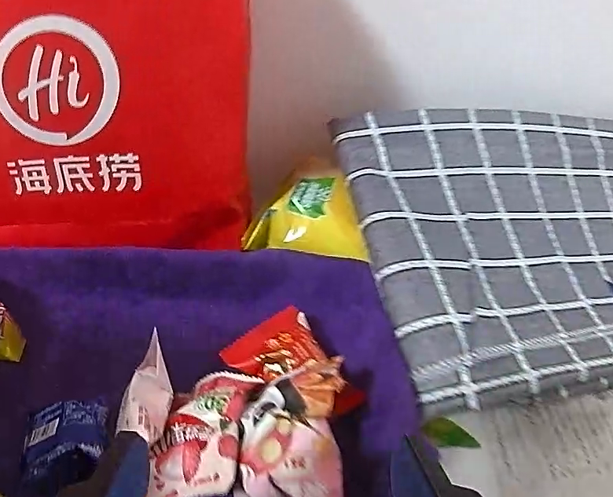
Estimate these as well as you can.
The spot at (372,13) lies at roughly 0.357 m from the camera.
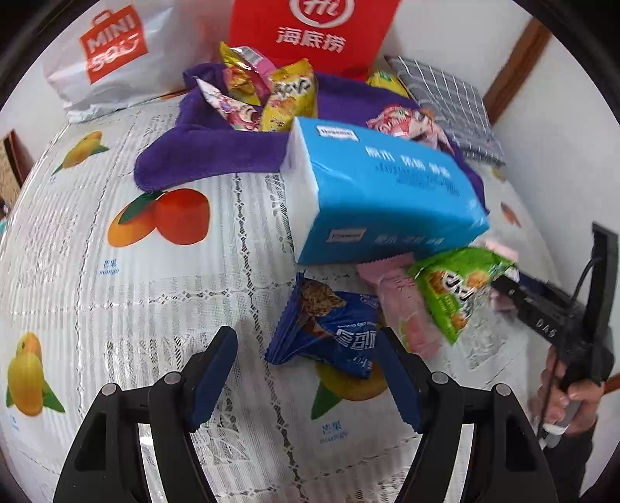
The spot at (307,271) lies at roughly 0.153 m from the camera.
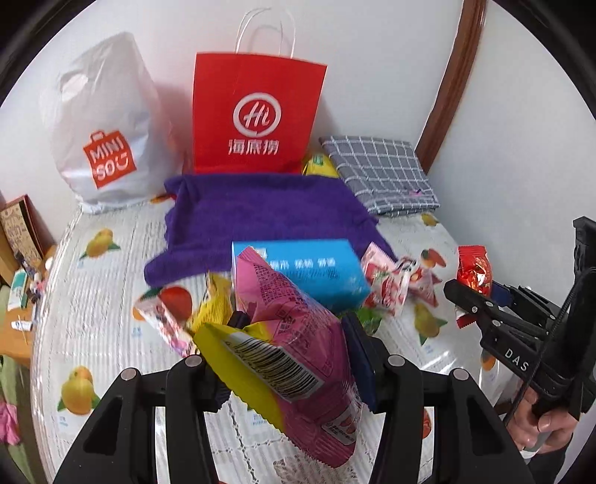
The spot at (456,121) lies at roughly 0.493 m from the camera.
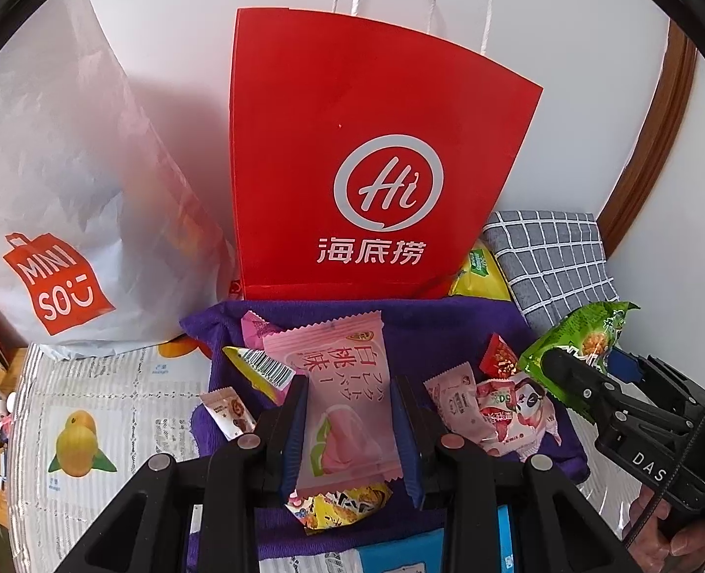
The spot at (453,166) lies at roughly 0.210 m from the camera.
